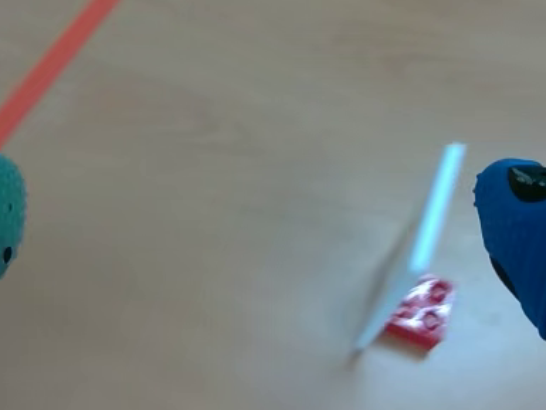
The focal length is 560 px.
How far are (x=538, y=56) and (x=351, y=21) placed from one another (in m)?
0.14

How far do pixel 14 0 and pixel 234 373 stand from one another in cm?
32.8

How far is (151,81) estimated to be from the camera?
0.38 meters

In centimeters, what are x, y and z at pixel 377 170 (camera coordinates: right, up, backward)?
(6.5, 2.1, -34.2)

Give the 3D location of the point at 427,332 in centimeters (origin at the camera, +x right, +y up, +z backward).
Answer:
(7.7, -6.3, -27.7)

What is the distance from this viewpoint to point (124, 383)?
28.3cm

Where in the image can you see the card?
(413, 241)

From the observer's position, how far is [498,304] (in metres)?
0.30

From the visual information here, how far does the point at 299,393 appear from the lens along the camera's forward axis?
0.28m

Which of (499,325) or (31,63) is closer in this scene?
(499,325)

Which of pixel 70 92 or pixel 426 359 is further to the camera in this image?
pixel 70 92

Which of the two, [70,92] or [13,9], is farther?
[13,9]

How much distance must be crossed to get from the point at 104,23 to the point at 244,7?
0.10 meters

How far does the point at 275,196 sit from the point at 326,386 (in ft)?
0.37

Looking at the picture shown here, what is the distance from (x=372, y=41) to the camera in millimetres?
397

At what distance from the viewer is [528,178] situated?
9.5 centimetres

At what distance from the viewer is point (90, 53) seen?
1.287 feet

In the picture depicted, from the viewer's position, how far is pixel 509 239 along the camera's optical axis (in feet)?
0.33
